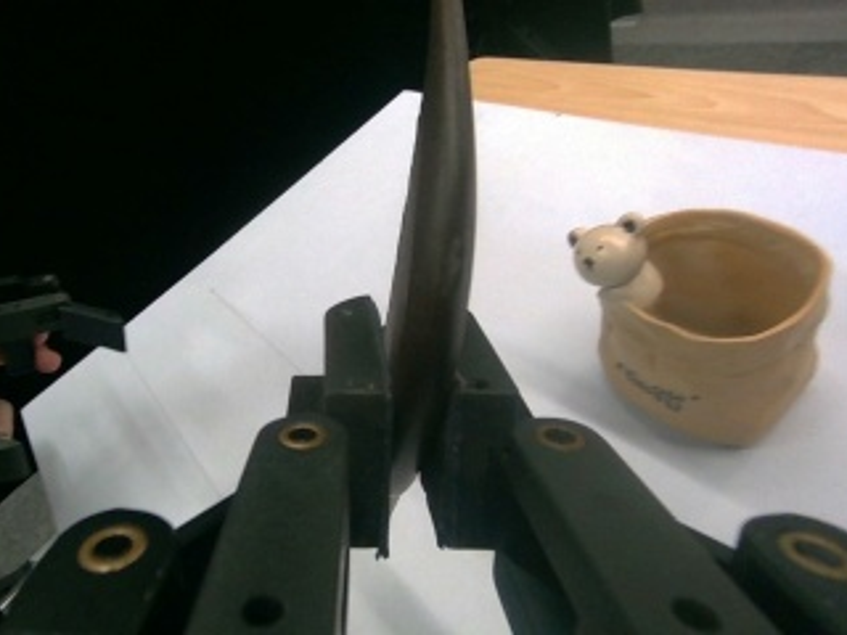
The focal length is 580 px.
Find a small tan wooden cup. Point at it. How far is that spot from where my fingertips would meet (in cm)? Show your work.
Where the fingertips would meet: at (385, 350), depth: about 11.2 cm
Small tan wooden cup: at (710, 355), depth: about 21.0 cm
Ahead = object depth - fingertip depth = 21.0 - 11.2 = 9.8 cm
Right of the fingertips: about 12.7 cm
Down from the fingertips: about 0.8 cm
Distance = sqrt(ahead^2 + right^2 + down^2) = sqrt(9.8^2 + 12.7^2 + 0.8^2) = 16.1 cm
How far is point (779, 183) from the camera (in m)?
0.330
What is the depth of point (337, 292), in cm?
44.7
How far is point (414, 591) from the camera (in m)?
0.272
